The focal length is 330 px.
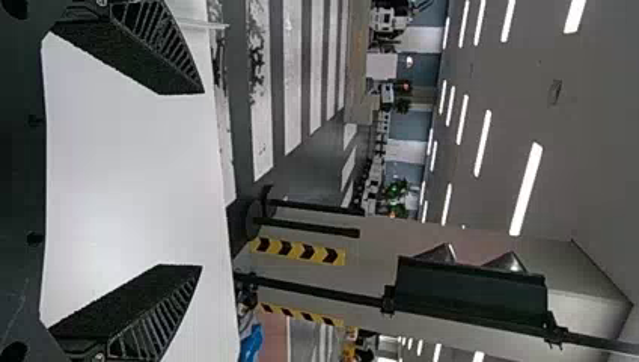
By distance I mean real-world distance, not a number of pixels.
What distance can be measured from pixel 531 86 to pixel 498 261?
3342 millimetres

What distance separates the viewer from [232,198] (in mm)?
2338

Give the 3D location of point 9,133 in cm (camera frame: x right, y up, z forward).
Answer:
(-11.5, 1.7, 12.0)

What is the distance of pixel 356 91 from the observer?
268.08 inches

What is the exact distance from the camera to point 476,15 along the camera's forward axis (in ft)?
25.29

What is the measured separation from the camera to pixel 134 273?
1.512 feet

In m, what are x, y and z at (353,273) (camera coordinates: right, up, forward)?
(0.265, -0.741, 2.567)

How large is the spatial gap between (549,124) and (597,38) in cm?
95.6

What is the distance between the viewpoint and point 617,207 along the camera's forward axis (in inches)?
91.95

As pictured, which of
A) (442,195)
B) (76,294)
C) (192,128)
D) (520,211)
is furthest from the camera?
(442,195)

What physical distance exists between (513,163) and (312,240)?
3.29 m

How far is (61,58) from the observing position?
1.085ft

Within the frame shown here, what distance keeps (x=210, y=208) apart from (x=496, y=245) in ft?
9.09

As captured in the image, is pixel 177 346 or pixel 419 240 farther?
pixel 419 240

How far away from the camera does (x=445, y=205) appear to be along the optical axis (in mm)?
8838

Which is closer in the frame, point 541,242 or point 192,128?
point 192,128

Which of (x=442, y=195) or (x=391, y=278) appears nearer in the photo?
(x=391, y=278)

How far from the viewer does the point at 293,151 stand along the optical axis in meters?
3.57

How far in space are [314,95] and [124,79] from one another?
3.90 meters

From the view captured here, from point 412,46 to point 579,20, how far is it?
11.41 meters

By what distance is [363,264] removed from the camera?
2527 millimetres

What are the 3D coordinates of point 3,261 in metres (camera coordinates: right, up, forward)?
(-0.116, -0.030, 0.119)

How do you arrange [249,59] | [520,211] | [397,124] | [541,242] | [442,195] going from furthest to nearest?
[397,124] > [442,195] > [520,211] > [541,242] > [249,59]
